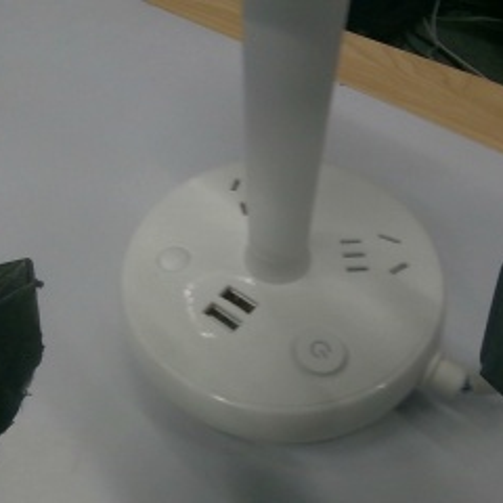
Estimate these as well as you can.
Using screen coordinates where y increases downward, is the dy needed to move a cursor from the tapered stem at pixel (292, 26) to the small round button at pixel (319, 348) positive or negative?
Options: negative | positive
positive
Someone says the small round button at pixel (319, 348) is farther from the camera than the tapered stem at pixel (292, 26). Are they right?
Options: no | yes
yes
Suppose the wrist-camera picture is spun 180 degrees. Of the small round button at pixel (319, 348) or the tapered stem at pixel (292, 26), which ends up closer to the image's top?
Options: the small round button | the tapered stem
the small round button
